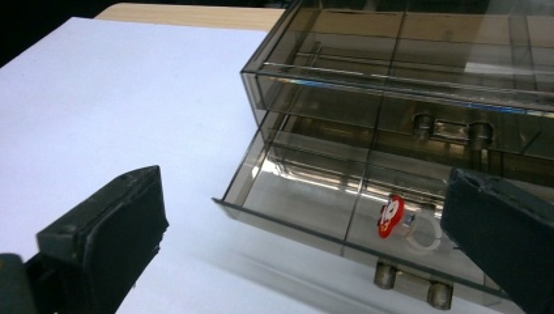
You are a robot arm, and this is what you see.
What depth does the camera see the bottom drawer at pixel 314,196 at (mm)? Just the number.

227

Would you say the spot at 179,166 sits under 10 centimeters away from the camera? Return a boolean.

false

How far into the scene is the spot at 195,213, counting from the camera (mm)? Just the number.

236

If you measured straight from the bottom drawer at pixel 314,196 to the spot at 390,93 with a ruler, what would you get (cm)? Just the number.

10.8

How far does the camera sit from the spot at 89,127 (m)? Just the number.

0.328

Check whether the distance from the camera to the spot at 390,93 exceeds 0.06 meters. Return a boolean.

true

